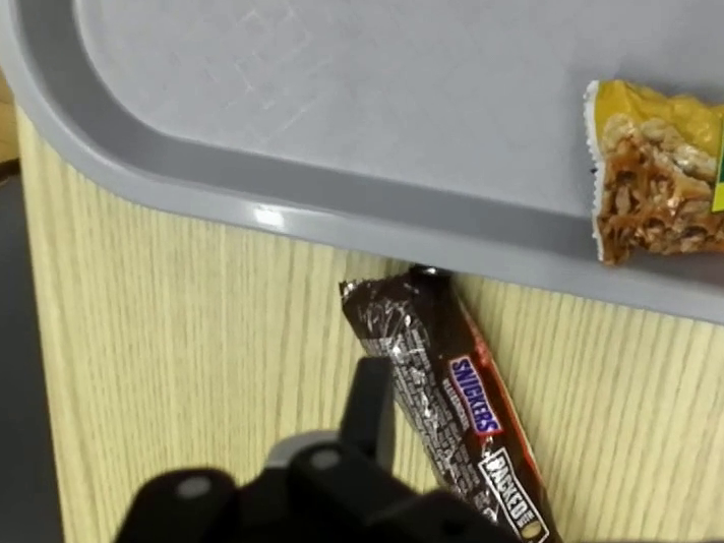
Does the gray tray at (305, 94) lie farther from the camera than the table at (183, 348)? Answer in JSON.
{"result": false}
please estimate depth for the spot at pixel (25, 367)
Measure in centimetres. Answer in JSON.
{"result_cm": 70.1}
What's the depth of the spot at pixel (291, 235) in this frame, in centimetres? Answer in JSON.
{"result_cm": 23.8}
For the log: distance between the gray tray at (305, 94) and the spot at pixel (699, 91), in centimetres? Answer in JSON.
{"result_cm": 11.7}
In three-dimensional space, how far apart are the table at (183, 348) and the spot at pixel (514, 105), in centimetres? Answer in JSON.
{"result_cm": 15.3}
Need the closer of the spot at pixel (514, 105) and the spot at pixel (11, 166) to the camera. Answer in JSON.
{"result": "spot at pixel (514, 105)"}
